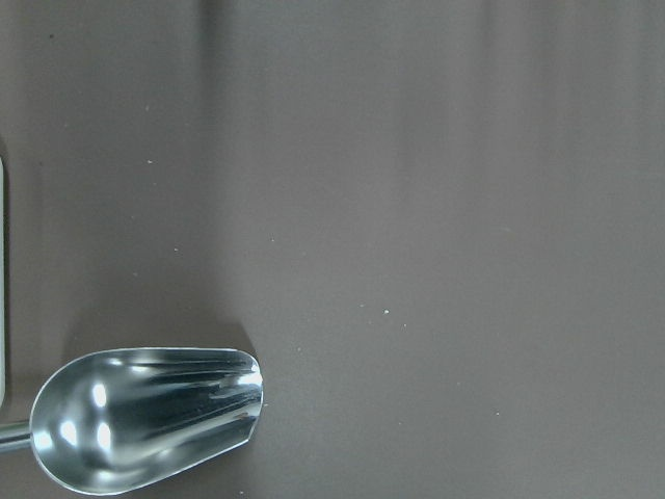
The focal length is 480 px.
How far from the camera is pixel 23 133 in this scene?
348 millimetres

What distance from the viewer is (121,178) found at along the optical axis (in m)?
0.35

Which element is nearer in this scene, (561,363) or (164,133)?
(164,133)

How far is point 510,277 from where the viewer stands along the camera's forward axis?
0.38 meters

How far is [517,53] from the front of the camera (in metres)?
0.36

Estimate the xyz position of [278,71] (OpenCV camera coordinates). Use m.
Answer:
(-0.040, -0.130, 0.354)

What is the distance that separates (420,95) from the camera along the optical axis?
1.184 feet

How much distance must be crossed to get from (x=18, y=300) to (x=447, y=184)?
0.33 meters

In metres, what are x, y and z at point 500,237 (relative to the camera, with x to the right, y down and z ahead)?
(0.129, -0.008, 0.372)

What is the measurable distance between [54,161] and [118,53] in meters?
0.09

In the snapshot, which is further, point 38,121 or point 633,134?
point 633,134

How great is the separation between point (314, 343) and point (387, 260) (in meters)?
0.09

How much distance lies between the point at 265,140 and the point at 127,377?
0.19 metres

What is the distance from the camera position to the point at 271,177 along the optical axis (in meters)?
0.36

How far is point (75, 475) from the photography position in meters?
0.30

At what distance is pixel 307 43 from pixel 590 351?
32.5 centimetres

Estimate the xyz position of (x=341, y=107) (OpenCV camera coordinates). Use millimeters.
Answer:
(6, -105, 359)

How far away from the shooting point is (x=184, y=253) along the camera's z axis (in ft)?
1.18

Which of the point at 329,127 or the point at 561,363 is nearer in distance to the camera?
the point at 329,127

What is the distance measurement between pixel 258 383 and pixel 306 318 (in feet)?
0.19

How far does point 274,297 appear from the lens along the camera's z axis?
0.37 metres
